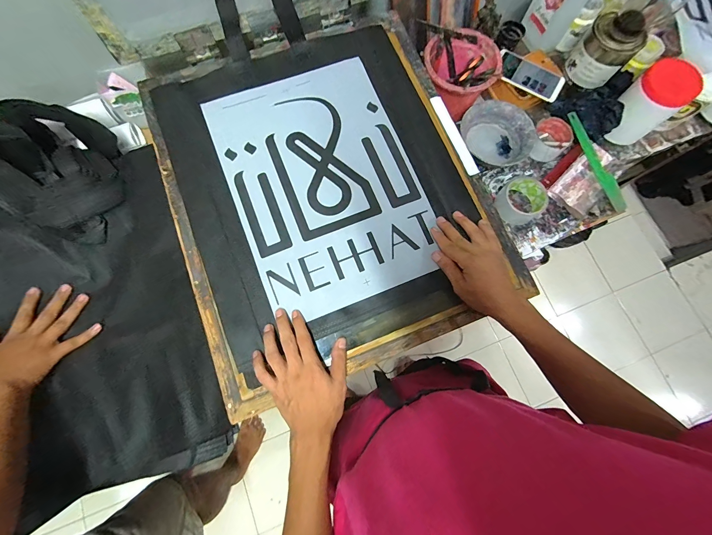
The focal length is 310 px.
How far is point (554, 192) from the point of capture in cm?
66.5

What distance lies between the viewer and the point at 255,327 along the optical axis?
462 millimetres

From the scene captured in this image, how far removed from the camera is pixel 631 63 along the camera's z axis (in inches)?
26.70

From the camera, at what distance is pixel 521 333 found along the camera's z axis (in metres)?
0.422

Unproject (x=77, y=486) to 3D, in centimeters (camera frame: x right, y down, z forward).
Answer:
(-44.7, 35.2, 49.5)

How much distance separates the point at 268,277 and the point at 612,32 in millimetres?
809

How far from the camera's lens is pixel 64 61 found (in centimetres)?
66.4

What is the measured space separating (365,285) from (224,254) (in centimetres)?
22.7

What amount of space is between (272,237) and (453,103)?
469 mm

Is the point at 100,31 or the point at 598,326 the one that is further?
the point at 598,326

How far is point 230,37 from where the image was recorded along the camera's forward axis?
1.710 feet

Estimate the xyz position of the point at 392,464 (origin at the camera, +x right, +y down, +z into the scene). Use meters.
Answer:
(0.035, 0.189, 0.295)

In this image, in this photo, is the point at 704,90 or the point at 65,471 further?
the point at 704,90

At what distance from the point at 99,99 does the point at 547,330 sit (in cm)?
93.0

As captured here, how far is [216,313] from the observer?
46.8 cm

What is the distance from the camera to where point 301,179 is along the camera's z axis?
51.7 centimetres

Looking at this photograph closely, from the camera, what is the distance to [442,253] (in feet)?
1.566

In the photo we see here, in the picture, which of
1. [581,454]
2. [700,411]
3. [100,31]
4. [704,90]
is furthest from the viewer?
[700,411]

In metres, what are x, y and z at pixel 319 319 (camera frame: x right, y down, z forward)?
(-0.055, 0.079, 0.466)

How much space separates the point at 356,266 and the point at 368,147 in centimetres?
21.2

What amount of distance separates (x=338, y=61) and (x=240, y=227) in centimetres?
36.2

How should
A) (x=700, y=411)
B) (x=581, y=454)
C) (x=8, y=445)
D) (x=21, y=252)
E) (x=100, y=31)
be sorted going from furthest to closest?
1. (x=700, y=411)
2. (x=21, y=252)
3. (x=100, y=31)
4. (x=8, y=445)
5. (x=581, y=454)

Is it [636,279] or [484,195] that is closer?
[484,195]
